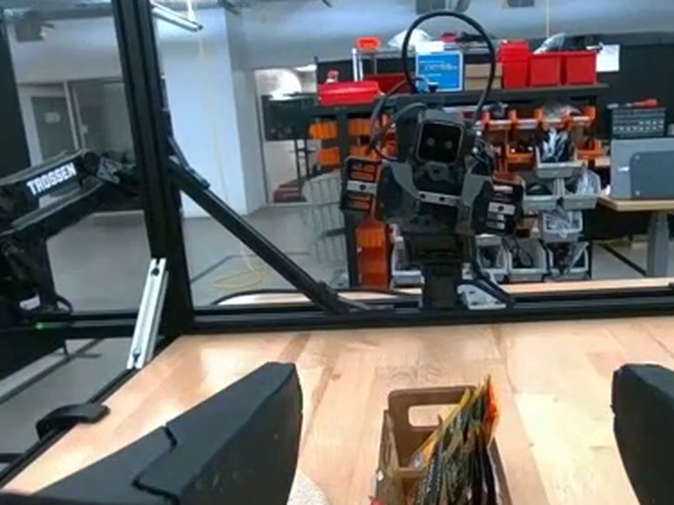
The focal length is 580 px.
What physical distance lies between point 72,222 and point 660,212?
213.7cm

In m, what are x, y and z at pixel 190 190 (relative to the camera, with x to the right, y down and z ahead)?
(-0.180, -0.077, 0.751)

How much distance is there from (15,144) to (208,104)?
109.30 inches

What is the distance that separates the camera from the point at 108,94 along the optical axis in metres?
4.79

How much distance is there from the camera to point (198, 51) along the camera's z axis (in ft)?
16.90

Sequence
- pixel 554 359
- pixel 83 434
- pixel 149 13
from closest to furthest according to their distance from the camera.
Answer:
pixel 83 434 → pixel 554 359 → pixel 149 13

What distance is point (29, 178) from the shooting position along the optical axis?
817 mm

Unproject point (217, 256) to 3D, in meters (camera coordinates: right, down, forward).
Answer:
(-0.853, 0.038, 4.347)

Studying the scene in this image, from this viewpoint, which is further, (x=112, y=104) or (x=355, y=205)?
(x=112, y=104)

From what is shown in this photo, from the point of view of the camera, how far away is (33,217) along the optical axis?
0.80 meters

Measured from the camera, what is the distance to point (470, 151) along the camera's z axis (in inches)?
22.64

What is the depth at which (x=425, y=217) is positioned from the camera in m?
0.60

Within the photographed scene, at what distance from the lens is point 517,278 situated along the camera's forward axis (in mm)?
2262

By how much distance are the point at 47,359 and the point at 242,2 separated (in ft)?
11.05

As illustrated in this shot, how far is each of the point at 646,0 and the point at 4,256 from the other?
4989 millimetres

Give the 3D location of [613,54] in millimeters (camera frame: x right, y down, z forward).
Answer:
(2003, -1433, 4019)

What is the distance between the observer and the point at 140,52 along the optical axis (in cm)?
71.2

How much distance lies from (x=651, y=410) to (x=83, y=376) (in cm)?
302.0

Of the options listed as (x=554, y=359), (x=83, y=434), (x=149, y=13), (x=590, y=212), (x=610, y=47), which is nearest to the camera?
(x=83, y=434)

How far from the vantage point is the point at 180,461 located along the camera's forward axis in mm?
66

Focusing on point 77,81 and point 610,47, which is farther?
point 77,81

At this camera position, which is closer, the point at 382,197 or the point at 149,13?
the point at 382,197

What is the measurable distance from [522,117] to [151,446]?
2.30 m
